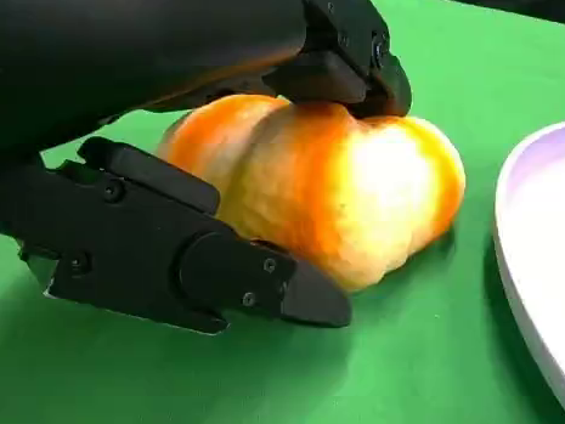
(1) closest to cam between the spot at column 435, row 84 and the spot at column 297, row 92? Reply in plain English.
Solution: Measured from the camera, the closer of the spot at column 435, row 84 and the spot at column 297, row 92 is the spot at column 297, row 92.
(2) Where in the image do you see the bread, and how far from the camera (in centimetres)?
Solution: column 327, row 188, 12 centimetres
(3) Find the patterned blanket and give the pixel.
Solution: I can't find the patterned blanket in this picture.
